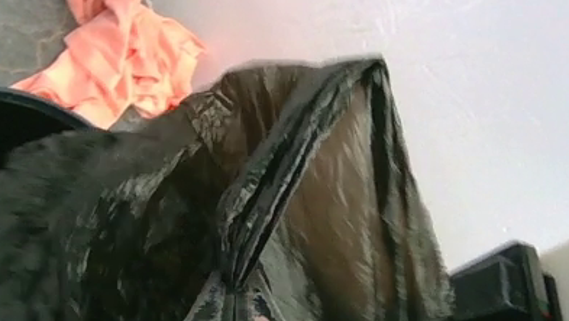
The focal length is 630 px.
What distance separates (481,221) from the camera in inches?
31.55

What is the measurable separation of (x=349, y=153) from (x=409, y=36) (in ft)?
2.34

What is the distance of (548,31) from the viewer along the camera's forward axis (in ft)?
2.55

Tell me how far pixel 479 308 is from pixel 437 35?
0.64 m

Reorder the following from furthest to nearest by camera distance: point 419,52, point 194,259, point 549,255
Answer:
point 419,52, point 549,255, point 194,259

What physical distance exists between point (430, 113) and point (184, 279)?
0.71m

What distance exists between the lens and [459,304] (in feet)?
0.79

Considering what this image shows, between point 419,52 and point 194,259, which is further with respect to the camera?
point 419,52

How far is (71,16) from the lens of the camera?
2.568 feet

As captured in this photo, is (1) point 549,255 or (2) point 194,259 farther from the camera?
(1) point 549,255

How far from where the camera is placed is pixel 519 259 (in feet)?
0.80

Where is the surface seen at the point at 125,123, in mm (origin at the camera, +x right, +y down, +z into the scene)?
(-205, -47, 794)

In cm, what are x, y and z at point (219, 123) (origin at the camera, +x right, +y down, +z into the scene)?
(-1.8, -1.0, 16.8)

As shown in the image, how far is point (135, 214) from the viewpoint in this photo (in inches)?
6.54

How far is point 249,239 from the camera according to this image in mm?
137

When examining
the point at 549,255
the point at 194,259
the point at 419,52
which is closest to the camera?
the point at 194,259

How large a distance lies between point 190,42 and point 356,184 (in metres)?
0.81

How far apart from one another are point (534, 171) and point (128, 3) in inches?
20.74

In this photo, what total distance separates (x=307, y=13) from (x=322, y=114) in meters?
0.78

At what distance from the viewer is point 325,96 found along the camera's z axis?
153 mm

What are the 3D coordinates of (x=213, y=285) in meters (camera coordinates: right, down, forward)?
(-0.015, 0.026, 0.128)

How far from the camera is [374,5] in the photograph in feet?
2.84
